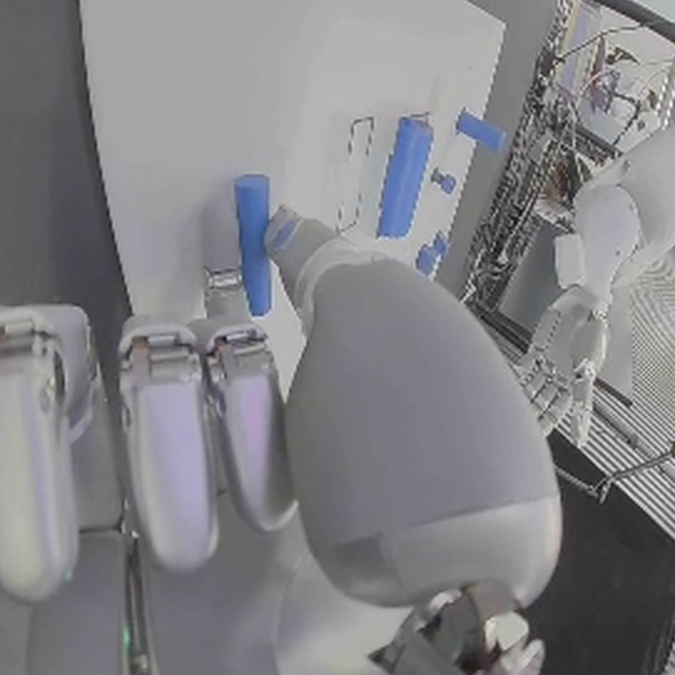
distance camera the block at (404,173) I'd say 19.0 centimetres.
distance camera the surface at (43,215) I'd say 8.0 centimetres.
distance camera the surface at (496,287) I'd say 94.8 centimetres.
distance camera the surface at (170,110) I'd say 9.4 centimetres.
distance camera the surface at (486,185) I'd say 52.8 centimetres.
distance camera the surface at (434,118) I'd say 23.5 centimetres.
